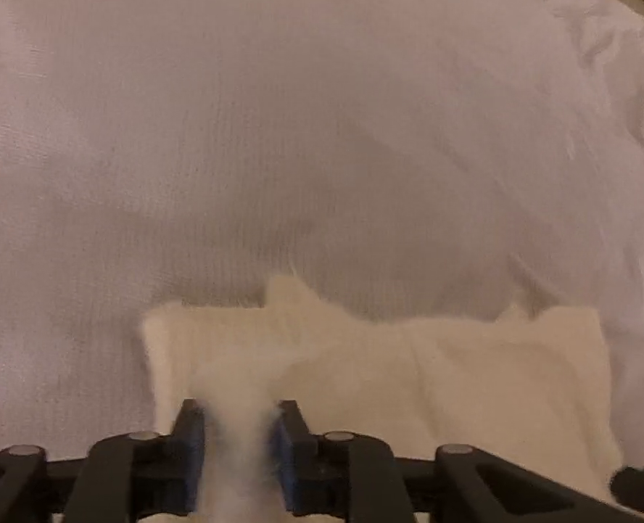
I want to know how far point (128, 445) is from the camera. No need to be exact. about 0.09 meters
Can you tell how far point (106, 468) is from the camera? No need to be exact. about 0.08 meters
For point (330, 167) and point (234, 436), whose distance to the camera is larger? point (330, 167)
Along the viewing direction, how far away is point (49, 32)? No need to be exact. about 0.21 meters
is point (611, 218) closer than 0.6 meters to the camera yes
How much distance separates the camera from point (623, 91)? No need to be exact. about 0.54 meters
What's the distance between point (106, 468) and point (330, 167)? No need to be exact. about 0.20 meters
